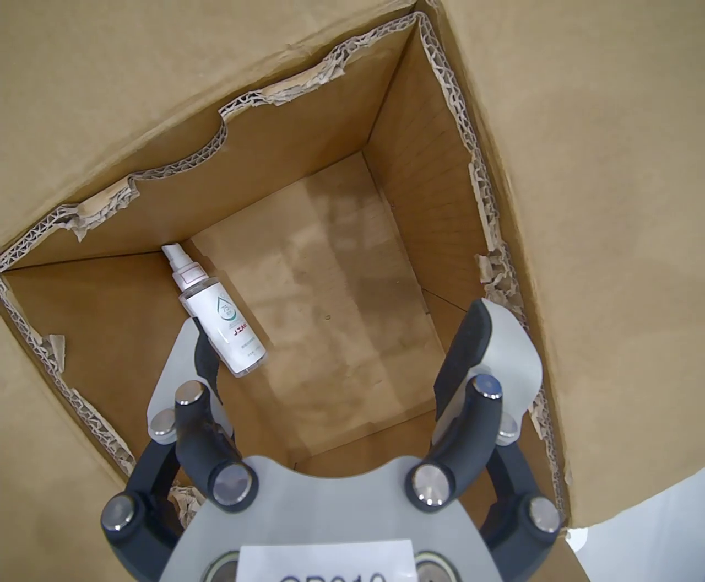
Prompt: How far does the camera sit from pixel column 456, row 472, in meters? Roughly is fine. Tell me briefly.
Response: Relative to the camera, pixel column 456, row 472 sits at a depth of 0.06 m.

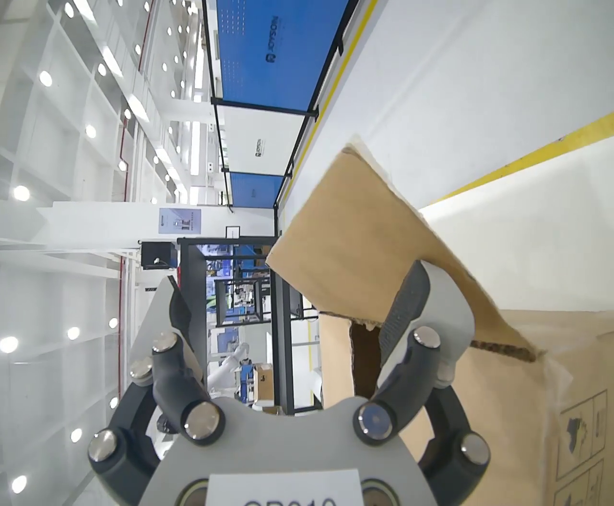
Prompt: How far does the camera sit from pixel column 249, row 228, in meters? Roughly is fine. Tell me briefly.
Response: Relative to the camera, pixel column 249, row 228 sits at a depth of 3.86 m.

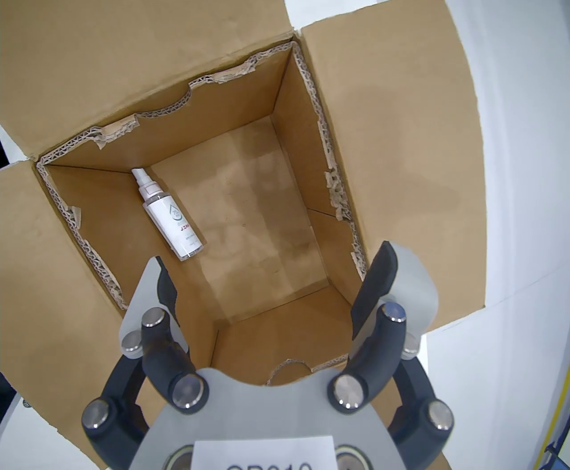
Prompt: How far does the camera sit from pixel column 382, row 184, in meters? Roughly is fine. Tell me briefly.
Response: Relative to the camera, pixel column 382, row 184 sits at a depth of 0.19 m.

